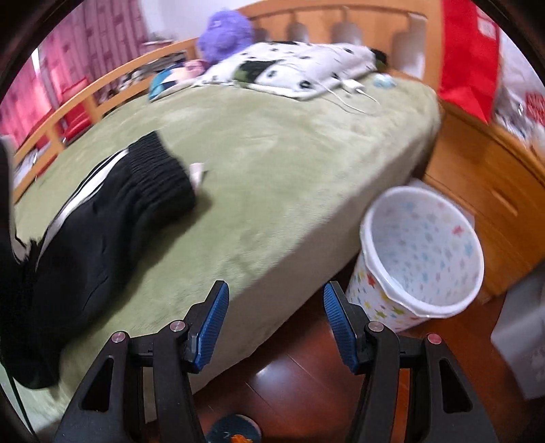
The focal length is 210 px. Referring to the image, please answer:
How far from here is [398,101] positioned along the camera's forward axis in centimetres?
34.9

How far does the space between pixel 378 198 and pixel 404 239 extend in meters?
0.174

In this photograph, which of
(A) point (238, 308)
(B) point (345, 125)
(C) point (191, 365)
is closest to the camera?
(C) point (191, 365)

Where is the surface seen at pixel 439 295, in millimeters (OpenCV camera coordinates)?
(321, 124, 307)

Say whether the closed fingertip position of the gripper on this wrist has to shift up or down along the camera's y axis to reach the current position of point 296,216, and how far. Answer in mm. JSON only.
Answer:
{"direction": "up", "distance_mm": 52}

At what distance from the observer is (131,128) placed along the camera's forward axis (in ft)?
1.541

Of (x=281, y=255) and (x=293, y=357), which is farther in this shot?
(x=293, y=357)

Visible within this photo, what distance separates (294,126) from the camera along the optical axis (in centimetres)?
29.6

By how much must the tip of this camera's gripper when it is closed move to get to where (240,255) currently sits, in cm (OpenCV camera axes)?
(-3.2, -1.7, 5.2)

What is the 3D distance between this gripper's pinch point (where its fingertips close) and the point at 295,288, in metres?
0.135

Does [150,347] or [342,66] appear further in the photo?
[342,66]

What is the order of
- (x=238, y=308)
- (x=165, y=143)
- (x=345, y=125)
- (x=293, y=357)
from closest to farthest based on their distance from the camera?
(x=238, y=308) < (x=345, y=125) < (x=165, y=143) < (x=293, y=357)

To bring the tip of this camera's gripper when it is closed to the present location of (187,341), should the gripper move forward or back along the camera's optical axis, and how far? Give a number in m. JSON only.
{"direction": "back", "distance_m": 0.063}

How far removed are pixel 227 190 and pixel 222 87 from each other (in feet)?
1.934

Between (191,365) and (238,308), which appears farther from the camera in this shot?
(238,308)

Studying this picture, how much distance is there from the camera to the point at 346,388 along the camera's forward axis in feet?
1.116

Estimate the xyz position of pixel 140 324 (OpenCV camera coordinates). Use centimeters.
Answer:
(-12.0, 8.2, 14.4)

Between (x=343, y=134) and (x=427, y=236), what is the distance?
0.268m

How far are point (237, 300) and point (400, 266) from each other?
0.433 metres

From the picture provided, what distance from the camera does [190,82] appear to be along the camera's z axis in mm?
691

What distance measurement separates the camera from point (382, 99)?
1.172 feet

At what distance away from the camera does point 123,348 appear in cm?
5.4

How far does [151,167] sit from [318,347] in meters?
0.447

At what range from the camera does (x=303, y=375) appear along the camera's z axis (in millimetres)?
372

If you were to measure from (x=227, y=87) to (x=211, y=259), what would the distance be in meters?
0.637

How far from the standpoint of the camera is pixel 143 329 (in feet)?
0.468

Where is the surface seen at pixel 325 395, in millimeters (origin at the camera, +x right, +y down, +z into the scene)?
(104, 345, 339)
